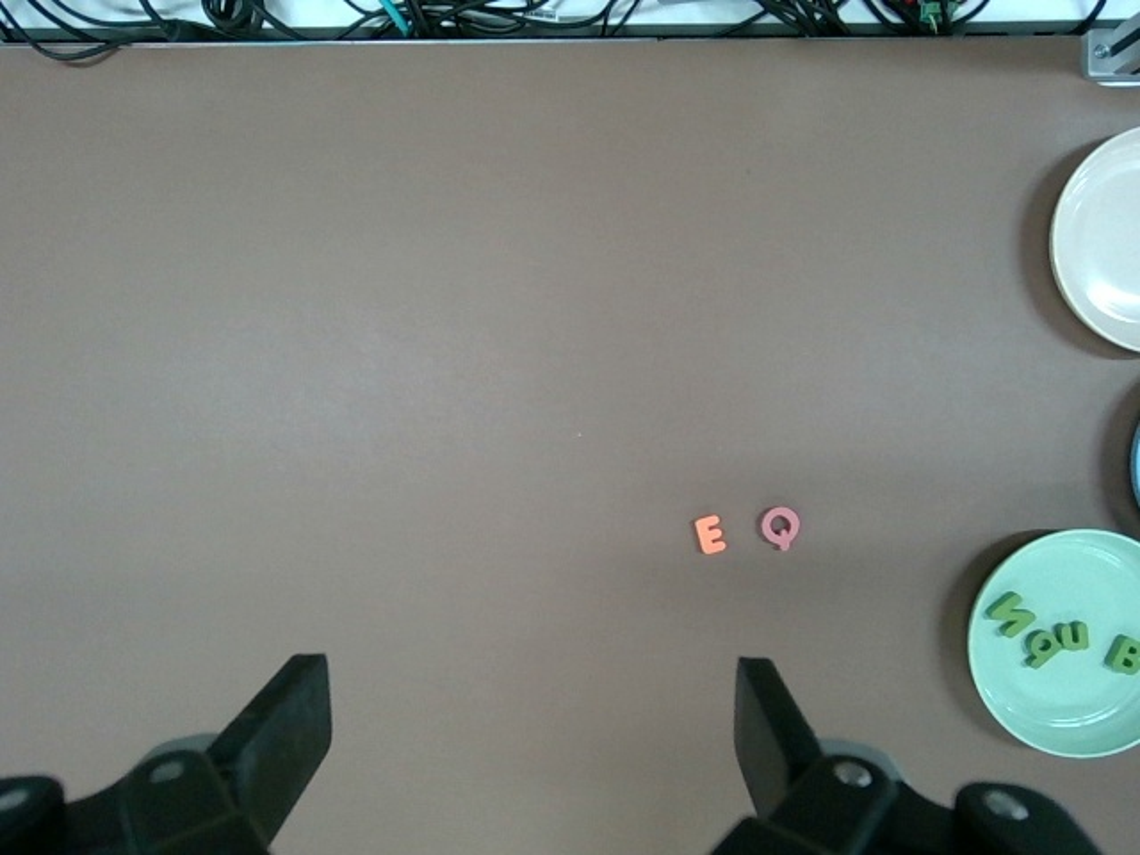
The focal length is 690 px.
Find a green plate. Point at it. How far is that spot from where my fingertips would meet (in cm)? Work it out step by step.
Where the fingertips would meet: pixel (532, 696), depth ~ 16.4 cm
Green plate: pixel (1074, 704), depth ~ 61.5 cm
Forward = object depth - fingertip depth = 61.5 - 16.4 = 45.1 cm
Right of the fingertips ~ 45.9 cm
Down from the fingertips ~ 18.0 cm
Total distance = sqrt(forward**2 + right**2 + down**2) = sqrt(45.1**2 + 45.9**2 + 18.0**2) = 66.8 cm
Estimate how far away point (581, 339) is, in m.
0.613
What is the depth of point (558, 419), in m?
0.614
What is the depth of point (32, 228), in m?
0.608
